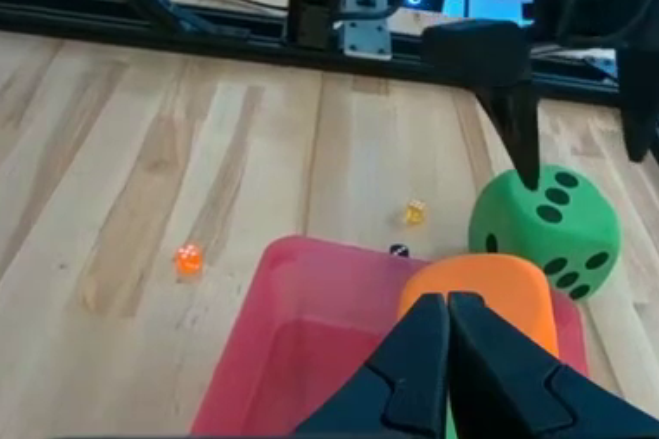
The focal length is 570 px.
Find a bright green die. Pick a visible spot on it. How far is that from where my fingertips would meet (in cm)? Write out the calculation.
Where the fingertips would meet: pixel (458, 325), depth ≈ 10.9 cm
Bright green die: pixel (550, 225), depth ≈ 35.6 cm
Ahead = object depth − fingertip depth = 35.6 − 10.9 = 24.7 cm
Right of the fingertips ≈ 8.2 cm
Down from the fingertips ≈ -2.1 cm
Straight-line distance = √(ahead² + right² + down²) = √(24.7² + 8.2² + (-2.1)²) = 26.1 cm
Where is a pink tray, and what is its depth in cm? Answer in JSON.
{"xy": [315, 318], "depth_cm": 37.0}
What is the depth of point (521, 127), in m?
0.31
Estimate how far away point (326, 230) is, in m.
0.43
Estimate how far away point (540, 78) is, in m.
0.63
